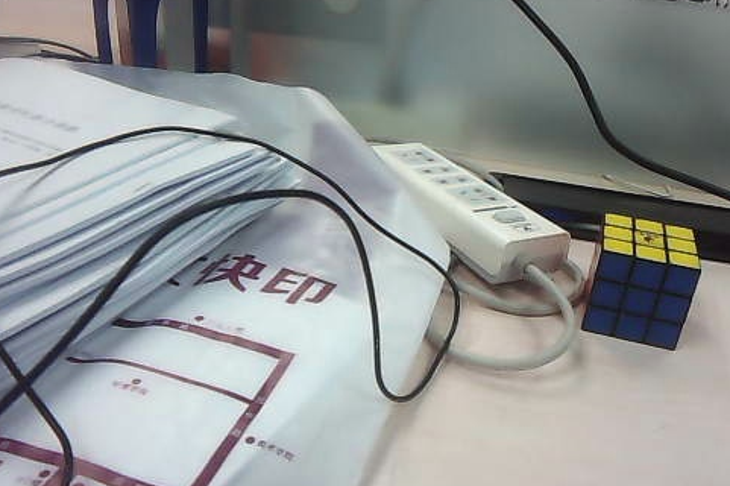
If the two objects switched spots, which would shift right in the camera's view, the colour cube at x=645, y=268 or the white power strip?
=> the white power strip
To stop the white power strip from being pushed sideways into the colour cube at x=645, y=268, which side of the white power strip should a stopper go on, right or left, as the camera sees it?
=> right
